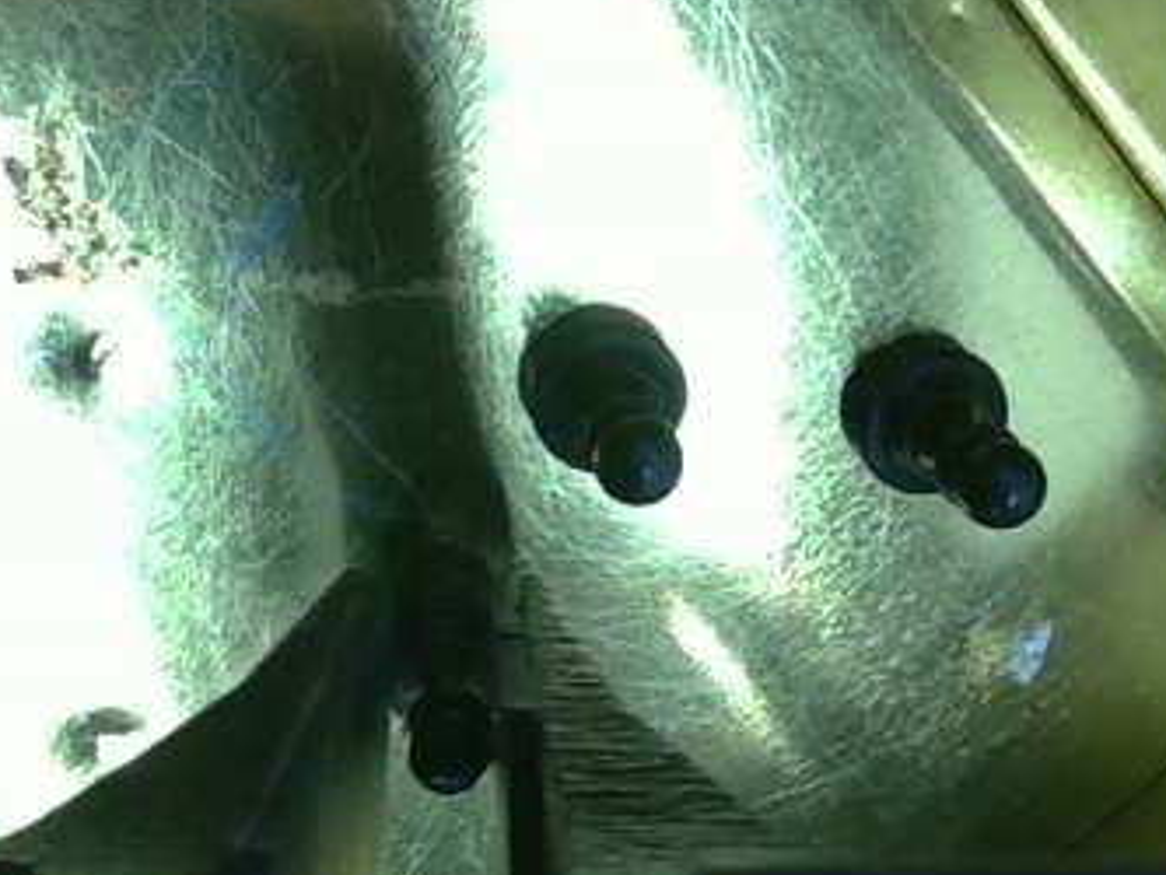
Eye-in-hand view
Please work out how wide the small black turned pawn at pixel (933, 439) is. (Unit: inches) Measured across, the small black turned pawn at pixel (933, 439) comes to 0.6 inches.
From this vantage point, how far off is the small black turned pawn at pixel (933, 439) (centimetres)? Relative to the camera, the small black turned pawn at pixel (933, 439) sits at a depth of 14.7 centimetres.
